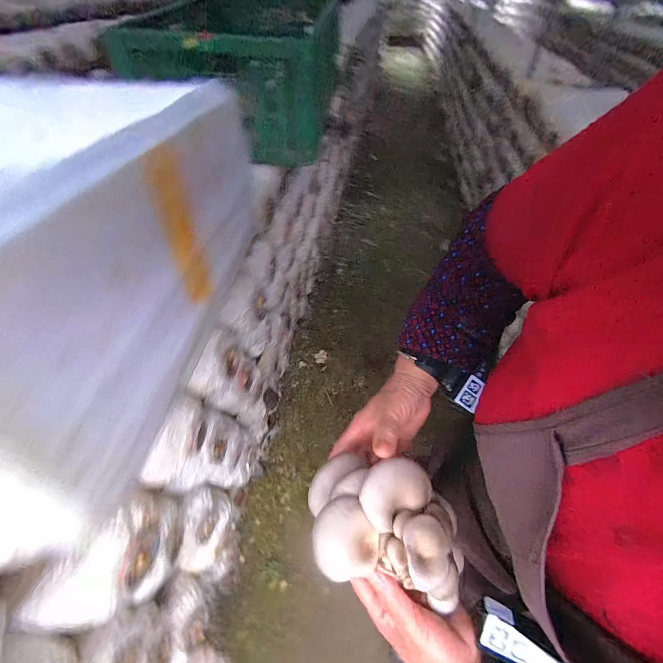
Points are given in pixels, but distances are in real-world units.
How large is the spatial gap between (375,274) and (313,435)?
3.202ft

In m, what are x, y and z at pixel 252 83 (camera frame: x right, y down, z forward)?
(-0.165, -0.517, 0.685)

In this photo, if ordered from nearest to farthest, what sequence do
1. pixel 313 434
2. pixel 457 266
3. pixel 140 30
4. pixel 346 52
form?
pixel 457 266 → pixel 140 30 → pixel 313 434 → pixel 346 52

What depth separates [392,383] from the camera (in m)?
0.37

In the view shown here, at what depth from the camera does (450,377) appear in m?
0.37

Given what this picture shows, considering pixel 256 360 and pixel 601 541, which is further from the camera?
pixel 256 360

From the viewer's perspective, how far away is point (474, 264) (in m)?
0.34

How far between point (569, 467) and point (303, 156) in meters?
0.84

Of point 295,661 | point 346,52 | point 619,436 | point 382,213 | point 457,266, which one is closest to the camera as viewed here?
point 619,436

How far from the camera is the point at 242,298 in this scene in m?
0.68

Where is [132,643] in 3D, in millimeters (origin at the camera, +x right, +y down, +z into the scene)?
(-278, 435, 457)

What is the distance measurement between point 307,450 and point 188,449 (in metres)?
0.74

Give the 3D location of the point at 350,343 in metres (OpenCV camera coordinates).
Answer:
(0.092, 0.060, 1.605)

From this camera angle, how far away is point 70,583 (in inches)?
14.33

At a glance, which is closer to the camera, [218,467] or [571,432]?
[571,432]

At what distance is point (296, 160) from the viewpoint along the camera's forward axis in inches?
33.04

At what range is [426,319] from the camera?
0.36 meters

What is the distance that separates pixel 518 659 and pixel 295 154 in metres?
0.93

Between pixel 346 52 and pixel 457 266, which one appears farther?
pixel 346 52

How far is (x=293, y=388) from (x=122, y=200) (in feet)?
3.89

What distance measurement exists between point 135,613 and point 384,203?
2.73m

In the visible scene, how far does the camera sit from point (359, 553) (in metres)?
0.27

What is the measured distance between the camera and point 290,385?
1369 millimetres
